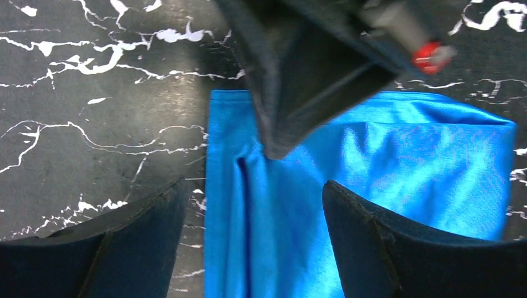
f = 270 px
Q1. How far forward is the cloth at pixel x=414, y=149, measured from the fingertips along where the gripper points? (Unit: cm)
A1. 4.8

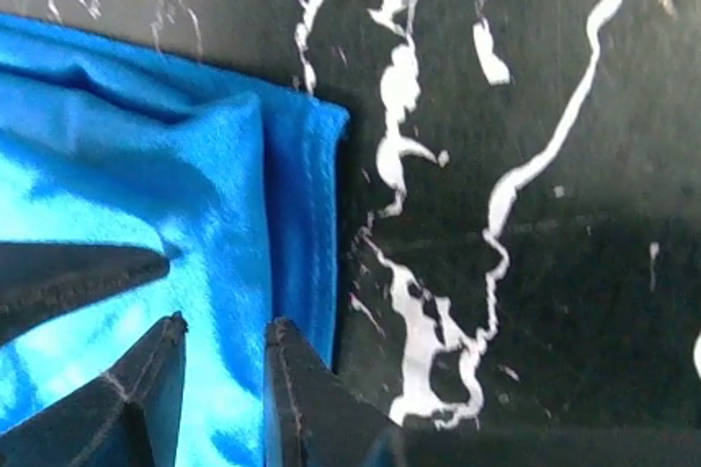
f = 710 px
Q2. How far forward is the cloth at pixel x=44, y=134, measured from the fingertips along where the gripper points? (Unit: cm)
A2. 8.3

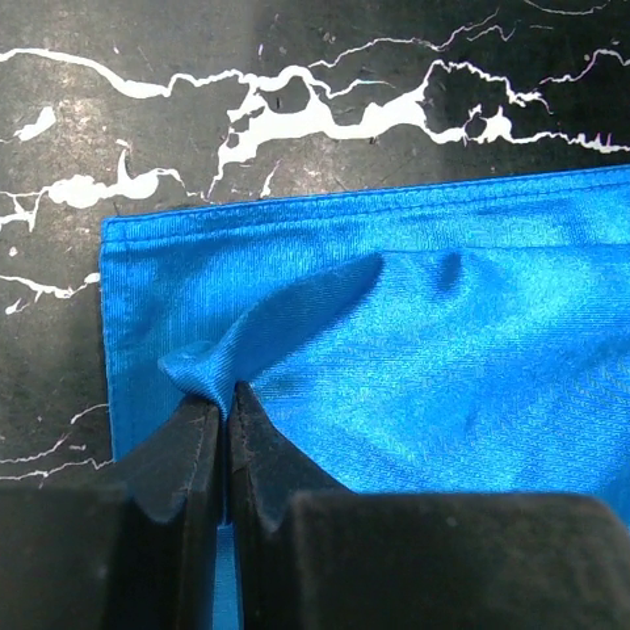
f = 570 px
Q3. How far forward is the cloth at pixel x=519, y=334, measured from the fingertips along where the gripper points? (Unit: cm)
A3. 2.2

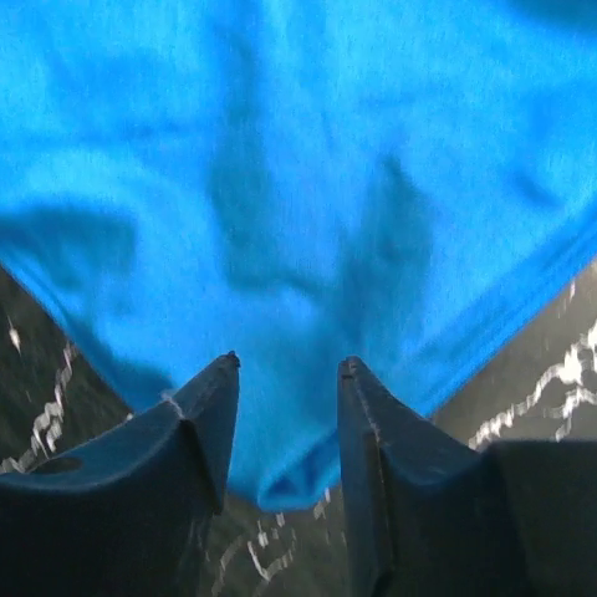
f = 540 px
Q4. How far forward is the cloth at pixel x=301, y=183, measured from the fingertips along where the gripper points? (Unit: cm)
A4. 8.2

